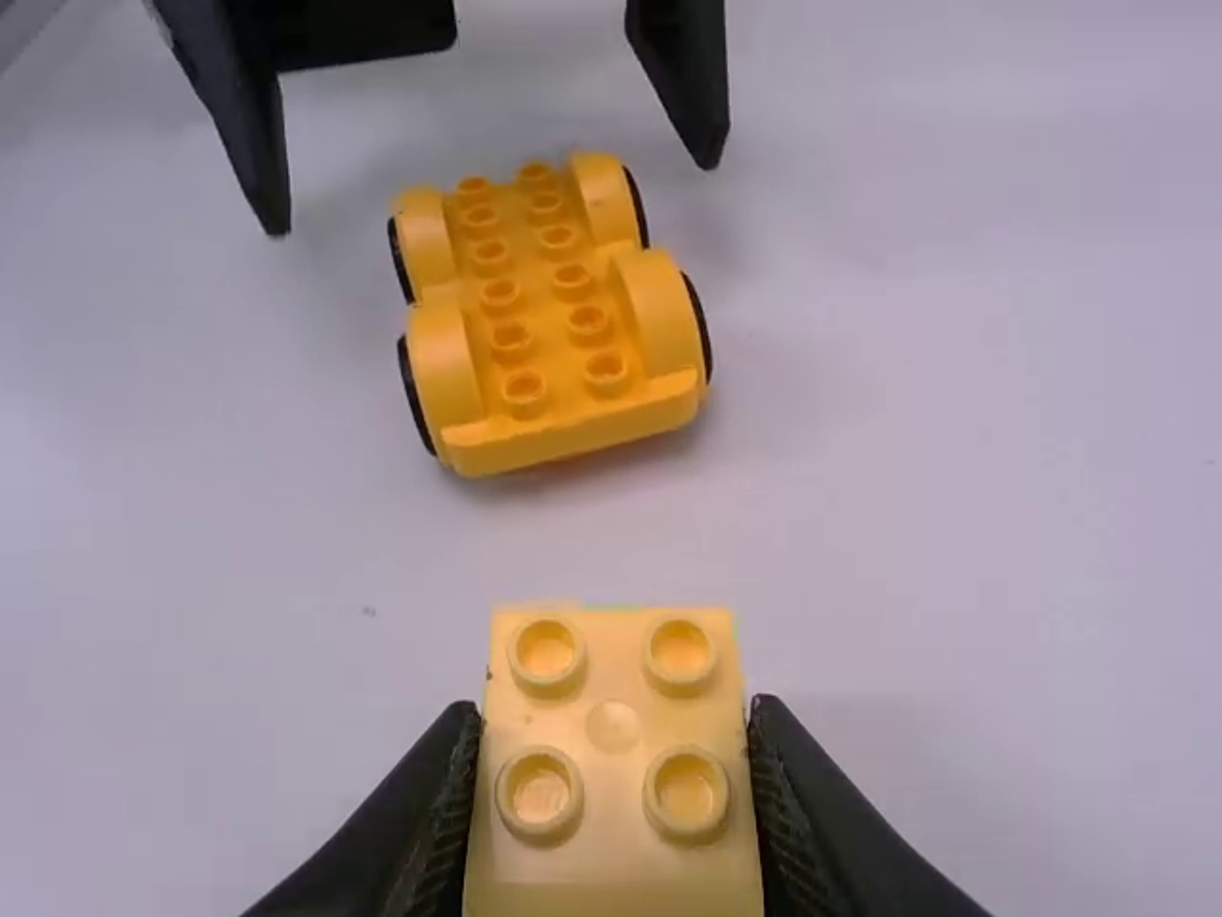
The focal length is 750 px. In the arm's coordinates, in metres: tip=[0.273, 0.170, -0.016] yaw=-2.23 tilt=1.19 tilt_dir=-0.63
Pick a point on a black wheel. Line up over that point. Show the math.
Black wheel: pixel (405, 362)
Going straight down, the gripper lands at: (618, 741)
Error right in the image ≈ -0.042 m
Error up in the image ≈ 0.077 m
Image right, in the arm's axes = (cos(yaw), sin(yaw)) = (cos(-2.23), sin(-2.23)) = (-0.612, -0.790)
Image up, in the arm's axes = (-sin(yaw), cos(yaw)) = (0.790, -0.612)
Move = error right × image right + error up × image up = -0.042 × (-0.612, -0.790) + 0.077 × (0.790, -0.612) = (0.087, -0.014) m
New position = tip + move = (0.273, 0.170) + (0.087, -0.014) = (0.360, 0.156) m
Length of the move = √(0.087² + (-0.014)²) = 0.088 m
Lined up before moving (within 0.02 m)? 0.088 ≥ 0.02, so no
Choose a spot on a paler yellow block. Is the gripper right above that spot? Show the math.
Paler yellow block: pixel (613, 791)
Going straight down, the gripper lands at: (618, 741)
Error right in the image ≈ 0.000 m
Error up in the image ≈ -0.009 m
Image right, in the arm's axes = (cos(yaw), sin(yaw)) = (cos(-2.23), sin(-2.23)) = (-0.612, -0.790)
Image up, in the arm's axes = (-sin(yaw), cos(yaw)) = (0.790, -0.612)
Move = error right × image right + error up × image up = 0.000 × (-0.612, -0.790) + (-0.009) × (0.790, -0.612) = (-0.007, 0.006) m
New position = tip + move = (0.273, 0.170) + (-0.007, 0.006) = (0.266, 0.176) m
Length of the move = √((-0.007)² + 0.006²) = 0.009 m
Lined up (within 0.02 m)? 0.009 < 0.02, so yes
